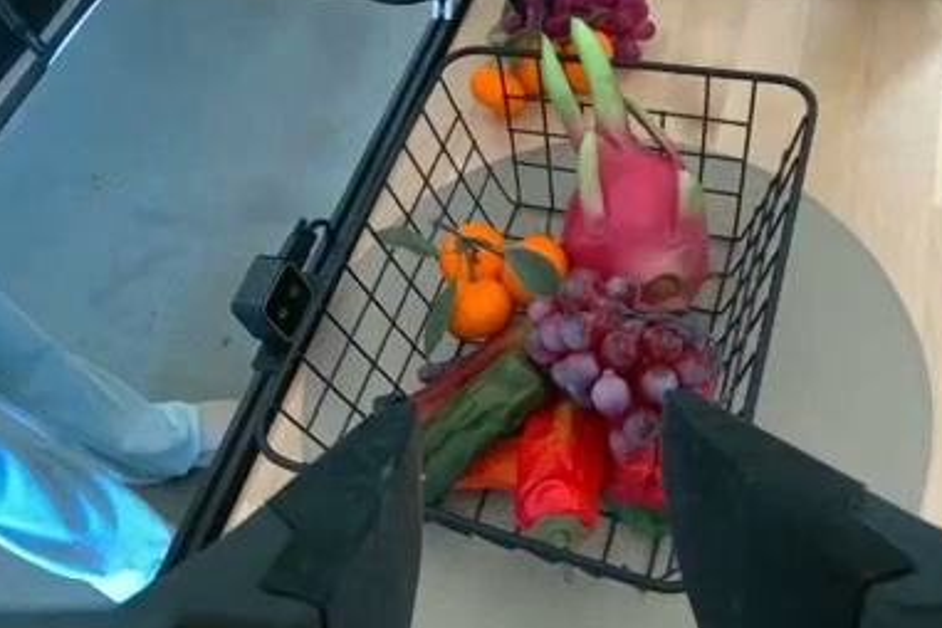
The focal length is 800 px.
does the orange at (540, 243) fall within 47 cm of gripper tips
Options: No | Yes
Yes
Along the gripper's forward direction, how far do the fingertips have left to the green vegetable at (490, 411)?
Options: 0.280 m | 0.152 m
0.280 m
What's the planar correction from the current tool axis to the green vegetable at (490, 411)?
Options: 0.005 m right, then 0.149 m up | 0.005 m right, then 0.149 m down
0.005 m right, then 0.149 m down
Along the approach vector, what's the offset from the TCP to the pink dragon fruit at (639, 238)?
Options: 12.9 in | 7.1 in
12.9 in
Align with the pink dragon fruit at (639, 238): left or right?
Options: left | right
right
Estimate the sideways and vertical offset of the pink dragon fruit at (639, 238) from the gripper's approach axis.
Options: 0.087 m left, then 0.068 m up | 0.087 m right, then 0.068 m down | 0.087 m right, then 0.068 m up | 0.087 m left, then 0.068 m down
0.087 m right, then 0.068 m down
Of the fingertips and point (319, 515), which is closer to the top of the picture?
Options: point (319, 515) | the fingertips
the fingertips
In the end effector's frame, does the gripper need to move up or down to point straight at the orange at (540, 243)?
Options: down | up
down
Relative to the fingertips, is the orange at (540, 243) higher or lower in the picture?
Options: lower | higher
higher
